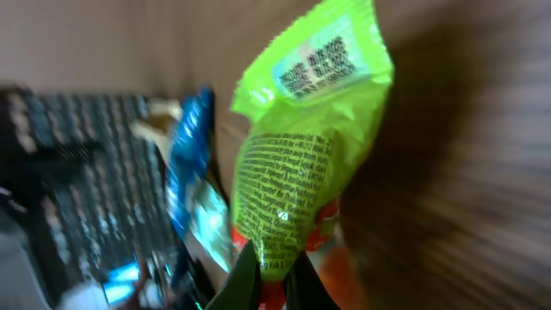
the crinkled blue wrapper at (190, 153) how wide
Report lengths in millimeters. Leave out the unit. 47
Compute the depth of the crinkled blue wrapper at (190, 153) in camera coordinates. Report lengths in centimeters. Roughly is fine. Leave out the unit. 34
